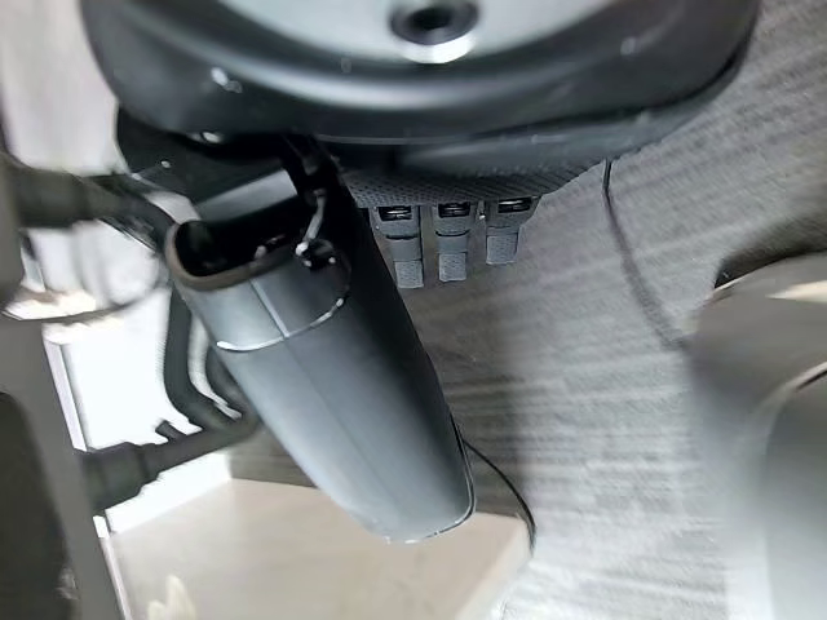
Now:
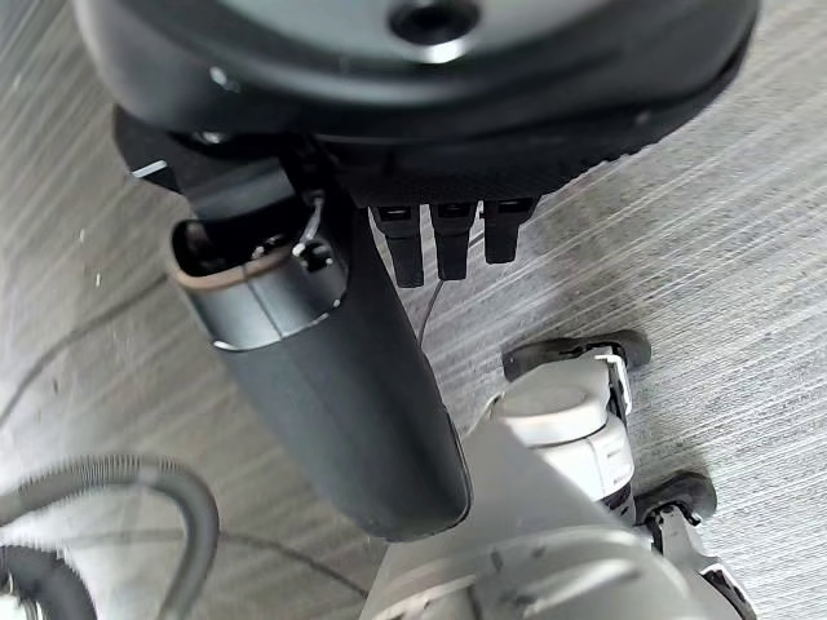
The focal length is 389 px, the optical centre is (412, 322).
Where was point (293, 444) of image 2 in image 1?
on the gripper
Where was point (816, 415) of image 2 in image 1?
out of view
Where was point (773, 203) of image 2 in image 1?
out of view
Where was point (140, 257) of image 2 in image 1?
hidden
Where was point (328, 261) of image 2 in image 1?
on the gripper
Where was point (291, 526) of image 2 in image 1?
hidden
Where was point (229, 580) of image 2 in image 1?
hidden
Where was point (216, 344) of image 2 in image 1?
on the gripper
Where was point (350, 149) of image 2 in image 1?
on the gripper
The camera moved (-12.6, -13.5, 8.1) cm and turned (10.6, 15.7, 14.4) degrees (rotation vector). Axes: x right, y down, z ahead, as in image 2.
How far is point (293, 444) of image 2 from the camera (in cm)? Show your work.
Match in image 1: it moves with the camera, so can't triangulate
Depth by eye ≈ 8.3 cm
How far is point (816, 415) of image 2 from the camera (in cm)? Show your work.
Match in image 1: out of view, so can't triangulate
Depth by eye ≈ 48.8 cm
